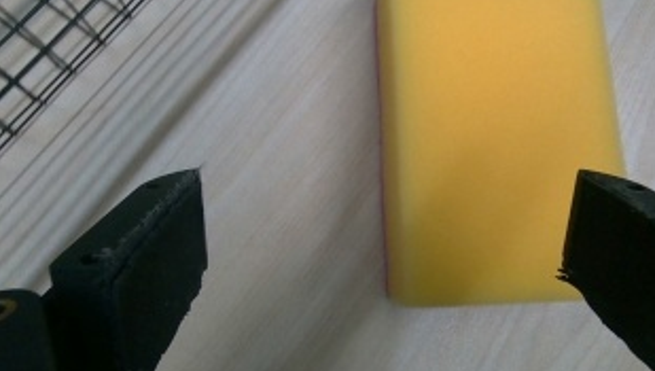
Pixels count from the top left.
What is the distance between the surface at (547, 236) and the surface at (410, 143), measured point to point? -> 1.9 in
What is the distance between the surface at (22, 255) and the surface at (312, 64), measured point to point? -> 4.4 in
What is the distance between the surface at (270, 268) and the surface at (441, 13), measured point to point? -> 3.9 in
